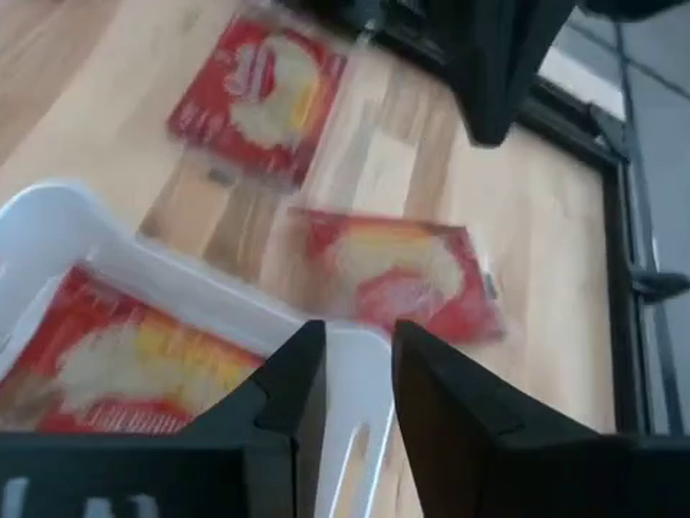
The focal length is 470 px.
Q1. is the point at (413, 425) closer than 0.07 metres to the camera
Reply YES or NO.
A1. NO.

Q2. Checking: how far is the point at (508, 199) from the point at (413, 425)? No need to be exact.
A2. 0.40 metres.

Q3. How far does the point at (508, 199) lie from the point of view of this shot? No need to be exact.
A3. 0.45 metres.

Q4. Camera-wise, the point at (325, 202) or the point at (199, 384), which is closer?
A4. The point at (199, 384).

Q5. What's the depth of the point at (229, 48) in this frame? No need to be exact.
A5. 0.36 metres.

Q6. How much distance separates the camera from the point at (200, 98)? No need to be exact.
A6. 0.33 metres.

